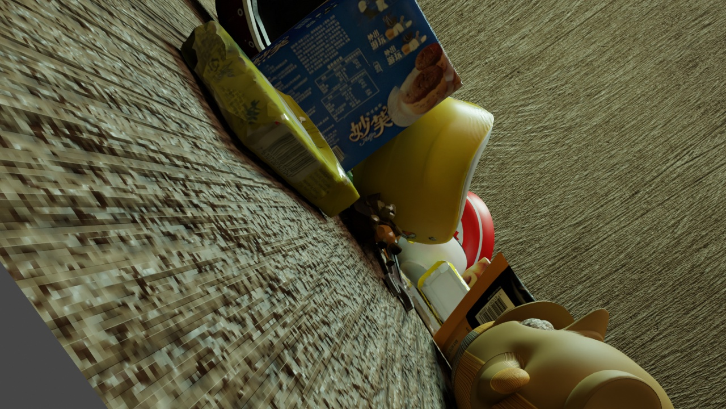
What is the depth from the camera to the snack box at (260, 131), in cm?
44.9
